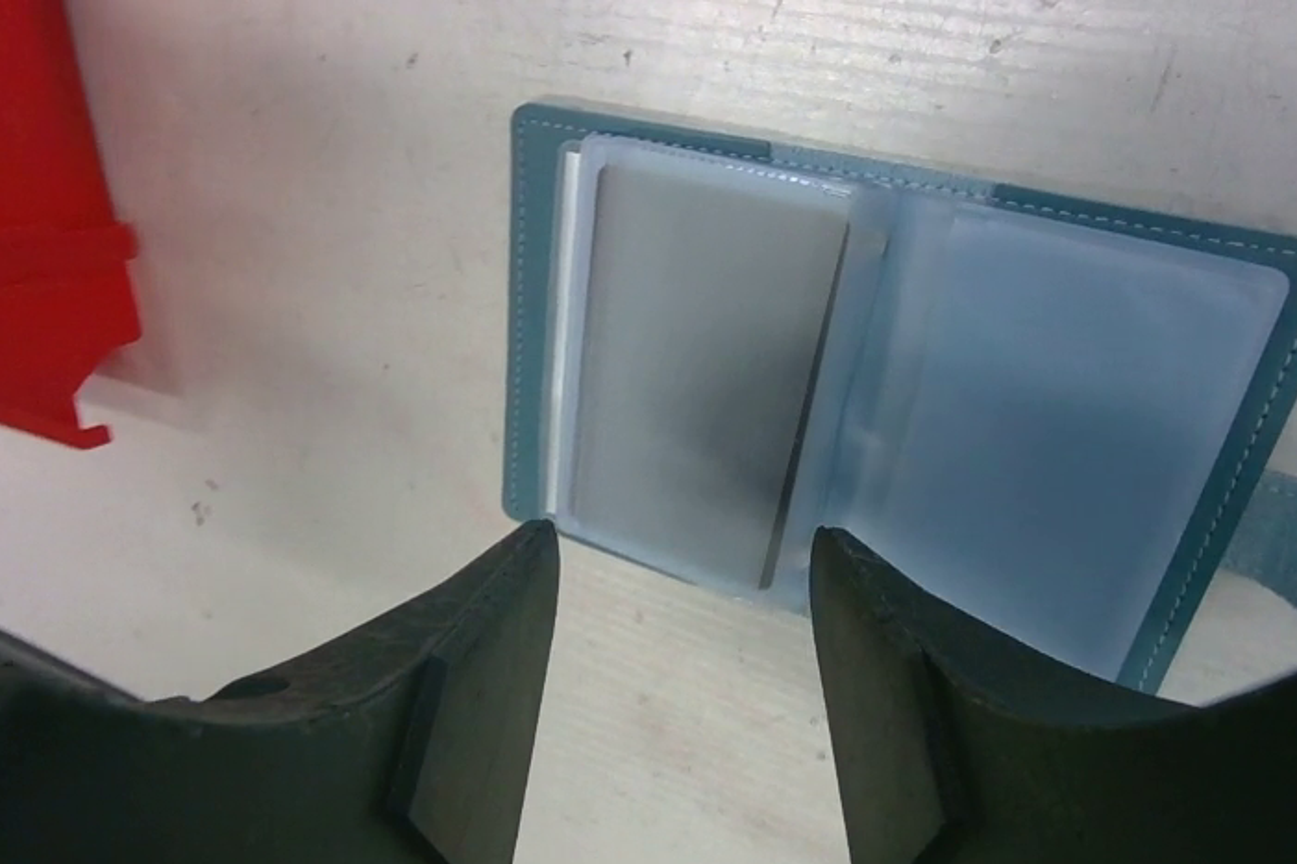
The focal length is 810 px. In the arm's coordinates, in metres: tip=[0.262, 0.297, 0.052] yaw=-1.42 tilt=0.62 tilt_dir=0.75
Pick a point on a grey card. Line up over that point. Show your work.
Grey card: at (705, 370)
Spot straight below the gripper: (739, 473)
Gap right in the picture: about -0.008 m
Gap up in the picture: about 0.023 m
Picture right, in the arm's axes = (cos(yaw), sin(yaw)) = (cos(-1.42), sin(-1.42)) = (0.150, -0.989)
Picture up, in the arm's axes = (-sin(yaw), cos(yaw)) = (0.989, 0.150)
Move = gap right * picture right + gap up * picture up = -0.008 * (0.150, -0.989) + 0.023 * (0.989, 0.150) = (0.022, 0.011) m
Goal = tip + move = (0.262, 0.297) + (0.022, 0.011) = (0.284, 0.308) m
Length of the move = sqrt(0.022^2 + 0.011^2) = 0.025 m
Lined up before the move (within 0.02 m)? 0.025 >= 0.02, so no
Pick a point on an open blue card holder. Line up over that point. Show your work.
Open blue card holder: at (1066, 389)
Spot straight below the gripper: (739, 473)
Gap right in the picture: about 0.063 m
Gap up in the picture: about 0.028 m
Picture right, in the arm's axes = (cos(yaw), sin(yaw)) = (cos(-1.42), sin(-1.42)) = (0.150, -0.989)
Picture up, in the arm's axes = (-sin(yaw), cos(yaw)) = (0.989, 0.150)
Move = gap right * picture right + gap up * picture up = 0.063 * (0.150, -0.989) + 0.028 * (0.989, 0.150) = (0.037, -0.058) m
Goal = tip + move = (0.262, 0.297) + (0.037, -0.058) = (0.299, 0.239) m
Length of the move = sqrt(0.037^2 + (-0.058)^2) = 0.069 m
Lined up before the move (within 0.02 m)? 0.069 >= 0.02, so no
